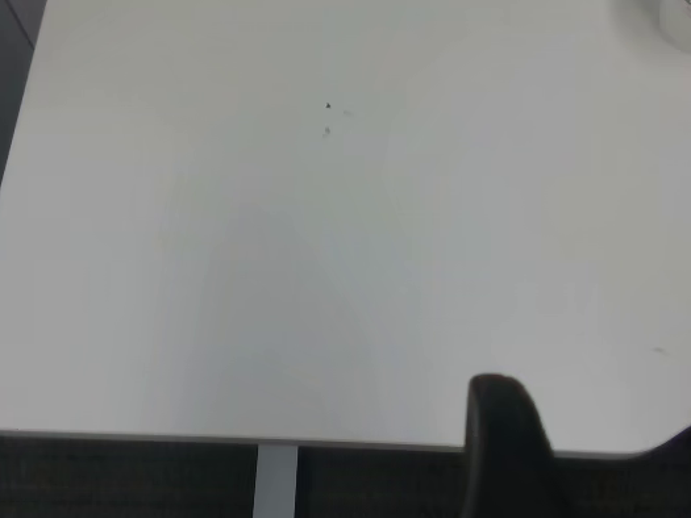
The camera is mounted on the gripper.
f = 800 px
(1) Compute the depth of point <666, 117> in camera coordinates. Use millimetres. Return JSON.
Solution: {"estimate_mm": 558}
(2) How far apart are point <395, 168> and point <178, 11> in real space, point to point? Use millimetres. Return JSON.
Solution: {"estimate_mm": 212}
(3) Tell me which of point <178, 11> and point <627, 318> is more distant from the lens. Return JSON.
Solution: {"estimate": "point <178, 11>"}
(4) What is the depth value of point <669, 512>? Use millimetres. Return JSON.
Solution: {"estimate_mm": 1308}
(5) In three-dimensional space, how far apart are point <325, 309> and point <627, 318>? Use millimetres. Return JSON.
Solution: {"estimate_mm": 184}
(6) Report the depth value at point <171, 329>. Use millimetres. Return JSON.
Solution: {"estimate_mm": 500}
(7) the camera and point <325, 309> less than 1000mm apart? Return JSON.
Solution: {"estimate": true}
